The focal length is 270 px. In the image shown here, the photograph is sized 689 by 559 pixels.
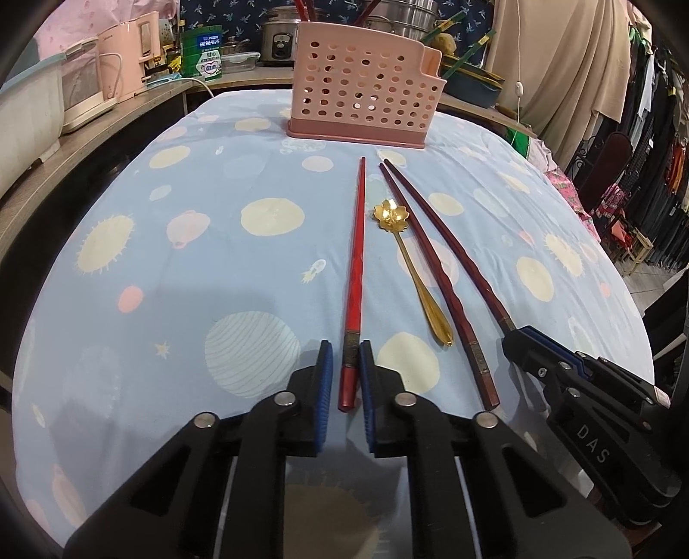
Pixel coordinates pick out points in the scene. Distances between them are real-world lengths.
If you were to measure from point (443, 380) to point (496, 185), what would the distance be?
27.0 centimetres

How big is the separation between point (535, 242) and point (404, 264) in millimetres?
167

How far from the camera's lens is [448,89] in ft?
2.23

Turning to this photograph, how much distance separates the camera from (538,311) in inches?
6.40

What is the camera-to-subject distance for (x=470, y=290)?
0.540 ft

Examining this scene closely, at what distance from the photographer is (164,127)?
47.4 cm

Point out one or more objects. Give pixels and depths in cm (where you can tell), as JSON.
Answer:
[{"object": "tabletop", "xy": [172, 275], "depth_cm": 13.8}, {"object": "pink kettle", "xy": [127, 59]}, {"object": "green tin", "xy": [202, 56]}, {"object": "gold flower-bowled spoon", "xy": [409, 262], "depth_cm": 17.3}, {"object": "pink perforated utensil basket", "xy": [366, 92], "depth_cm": 24.4}, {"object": "bright red chopstick", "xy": [355, 267], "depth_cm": 16.0}]

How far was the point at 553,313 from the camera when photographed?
16.4 centimetres

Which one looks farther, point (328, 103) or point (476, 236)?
point (328, 103)

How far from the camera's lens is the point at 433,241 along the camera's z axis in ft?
0.62

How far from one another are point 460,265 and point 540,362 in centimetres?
9.2

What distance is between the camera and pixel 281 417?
6.9 cm

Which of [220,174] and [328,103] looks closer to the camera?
[220,174]

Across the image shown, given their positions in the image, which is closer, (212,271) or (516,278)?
(212,271)

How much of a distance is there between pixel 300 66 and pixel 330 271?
9.12 inches

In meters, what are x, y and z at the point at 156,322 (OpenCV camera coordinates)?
(-0.104, 0.024, 0.118)

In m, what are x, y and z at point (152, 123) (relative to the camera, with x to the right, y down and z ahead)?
(-0.444, -0.358, 0.407)

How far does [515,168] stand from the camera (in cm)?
35.8
